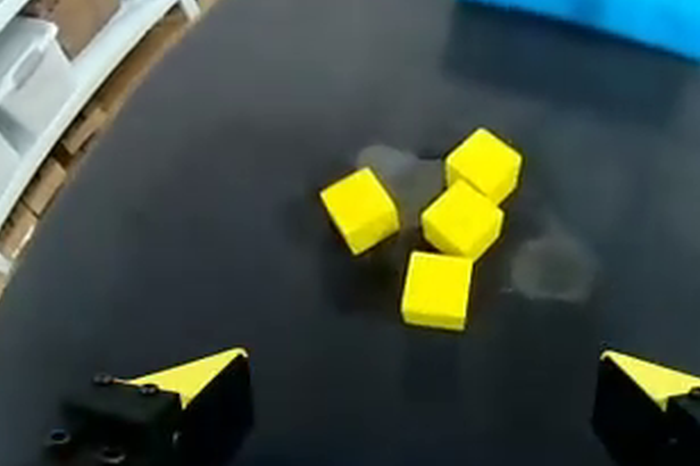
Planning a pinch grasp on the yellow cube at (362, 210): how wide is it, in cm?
3.1 cm or so.
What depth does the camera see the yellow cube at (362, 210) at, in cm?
The yellow cube at (362, 210) sits about 24.8 cm away.
